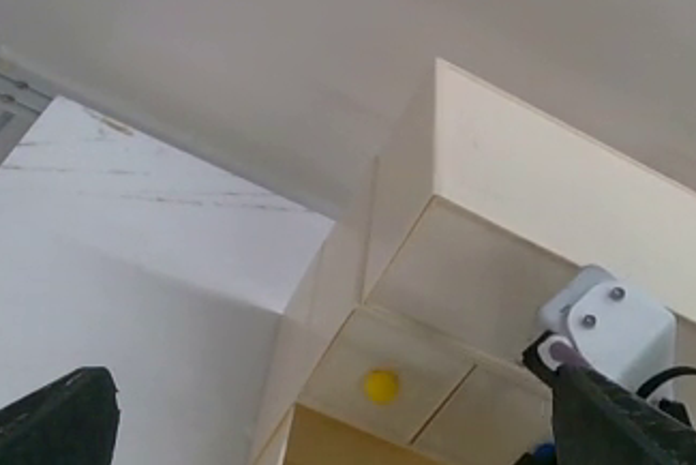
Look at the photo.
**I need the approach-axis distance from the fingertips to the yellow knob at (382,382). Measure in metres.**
0.173 m.

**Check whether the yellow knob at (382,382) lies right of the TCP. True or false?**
True.

